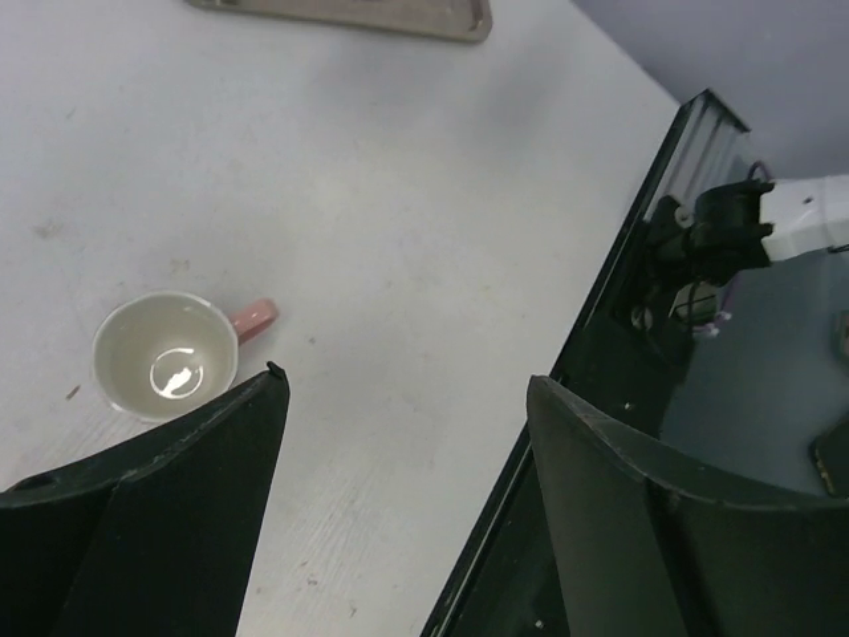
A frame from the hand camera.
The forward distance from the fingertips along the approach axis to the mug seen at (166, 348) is 150 millimeters.
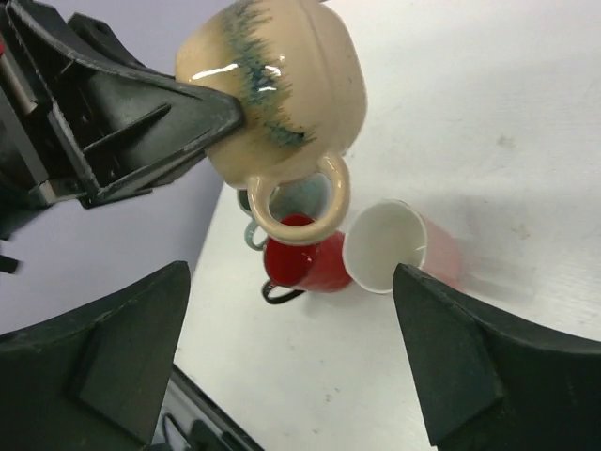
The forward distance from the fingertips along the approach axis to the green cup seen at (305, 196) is 268 millimeters.
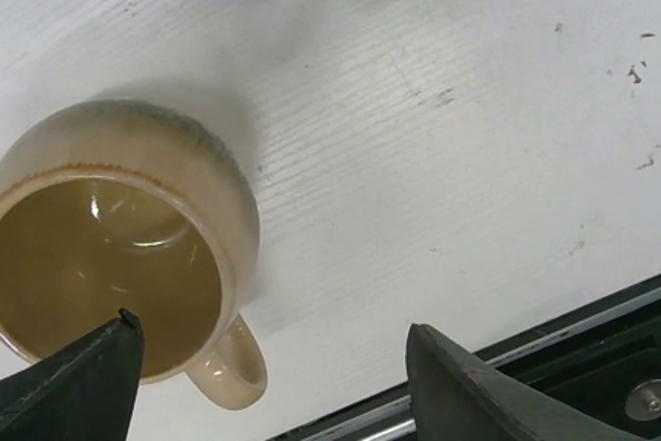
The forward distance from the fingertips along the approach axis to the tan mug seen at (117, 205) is 112 millimeters.
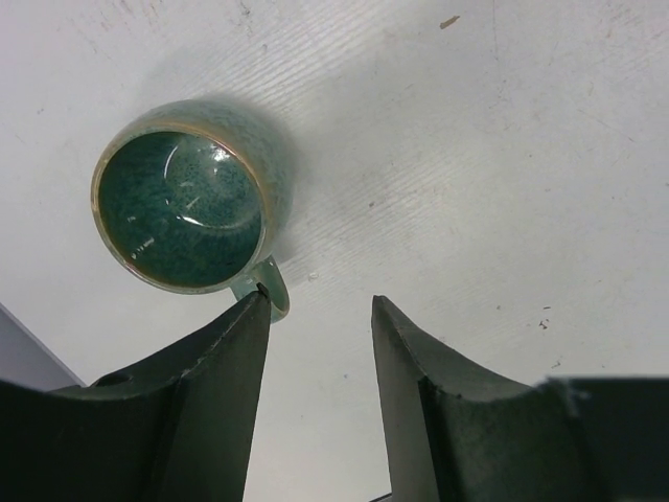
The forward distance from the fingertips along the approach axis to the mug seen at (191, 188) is 130 millimeters.
